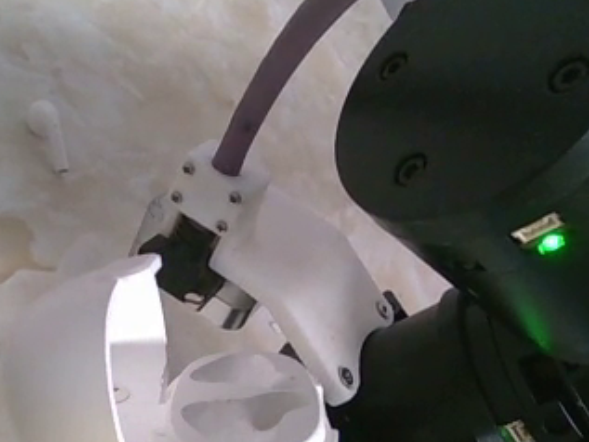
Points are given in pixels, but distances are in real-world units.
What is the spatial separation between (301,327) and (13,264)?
13.3cm

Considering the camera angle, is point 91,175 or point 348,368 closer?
point 348,368

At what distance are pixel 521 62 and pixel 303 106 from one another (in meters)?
0.426

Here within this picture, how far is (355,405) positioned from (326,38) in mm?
485

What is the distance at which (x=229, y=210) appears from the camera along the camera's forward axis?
0.211 meters

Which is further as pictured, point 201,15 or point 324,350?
point 201,15

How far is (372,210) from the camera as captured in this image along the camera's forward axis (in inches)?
5.14

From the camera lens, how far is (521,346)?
7.05 inches

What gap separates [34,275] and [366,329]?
0.136 m

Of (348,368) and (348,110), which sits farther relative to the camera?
(348,368)

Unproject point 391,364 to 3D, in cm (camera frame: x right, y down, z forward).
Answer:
(2.7, 4.0, 20.4)

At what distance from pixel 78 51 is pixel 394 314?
0.222m

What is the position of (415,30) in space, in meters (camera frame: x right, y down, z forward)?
(0.023, -0.036, 0.146)

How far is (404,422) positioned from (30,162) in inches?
7.87

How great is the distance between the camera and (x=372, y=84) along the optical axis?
147 millimetres

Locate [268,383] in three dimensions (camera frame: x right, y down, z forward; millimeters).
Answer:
(-3, 20, 87)

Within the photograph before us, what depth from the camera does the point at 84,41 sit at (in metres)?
0.381

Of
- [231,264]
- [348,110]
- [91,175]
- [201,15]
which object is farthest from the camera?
[201,15]

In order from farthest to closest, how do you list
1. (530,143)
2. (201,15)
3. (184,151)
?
1. (201,15)
2. (184,151)
3. (530,143)

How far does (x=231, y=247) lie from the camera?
0.660ft

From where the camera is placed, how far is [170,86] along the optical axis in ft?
1.385

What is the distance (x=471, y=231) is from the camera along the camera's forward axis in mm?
119

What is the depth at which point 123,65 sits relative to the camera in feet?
1.303
